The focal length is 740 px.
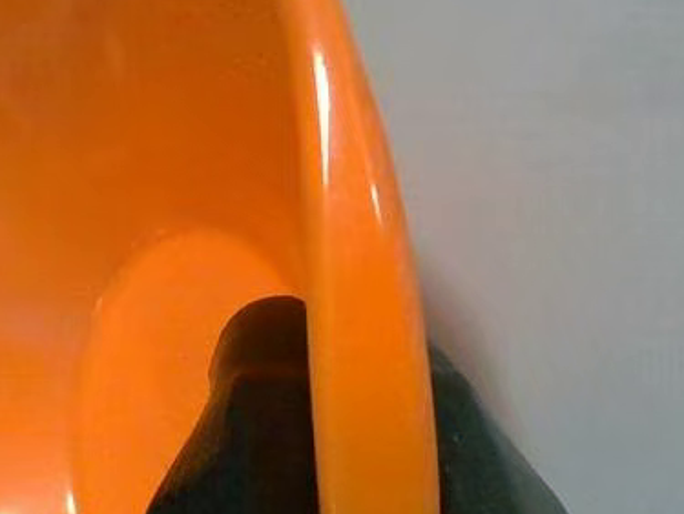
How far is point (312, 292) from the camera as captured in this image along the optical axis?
0.059 meters

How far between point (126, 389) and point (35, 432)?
0.033m

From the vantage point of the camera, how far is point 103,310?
0.170m

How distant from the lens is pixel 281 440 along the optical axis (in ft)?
0.203

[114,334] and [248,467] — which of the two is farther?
[114,334]

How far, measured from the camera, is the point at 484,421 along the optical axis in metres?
0.067

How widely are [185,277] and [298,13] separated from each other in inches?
3.83

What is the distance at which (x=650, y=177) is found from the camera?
11.8 centimetres

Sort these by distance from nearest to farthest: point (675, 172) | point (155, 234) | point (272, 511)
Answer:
point (272, 511) < point (675, 172) < point (155, 234)

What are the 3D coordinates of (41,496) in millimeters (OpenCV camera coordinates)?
(-74, 59, 173)

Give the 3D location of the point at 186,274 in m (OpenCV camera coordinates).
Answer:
(-0.032, 0.004, 0.151)

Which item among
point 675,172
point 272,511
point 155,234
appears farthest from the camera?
point 155,234

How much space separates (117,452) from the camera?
6.40 inches

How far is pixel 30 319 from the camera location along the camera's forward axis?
17.2 cm

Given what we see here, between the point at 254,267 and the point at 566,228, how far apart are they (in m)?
0.055

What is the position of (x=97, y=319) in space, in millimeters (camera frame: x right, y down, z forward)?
(-58, 15, 171)

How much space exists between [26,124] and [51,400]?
6.7 cm

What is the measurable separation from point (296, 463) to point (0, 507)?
5.73 inches

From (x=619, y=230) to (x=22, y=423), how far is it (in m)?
0.141

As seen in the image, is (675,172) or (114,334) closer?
(675,172)

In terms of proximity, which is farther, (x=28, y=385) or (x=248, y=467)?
(x=28, y=385)

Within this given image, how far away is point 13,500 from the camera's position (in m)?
0.173

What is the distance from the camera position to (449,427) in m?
0.064
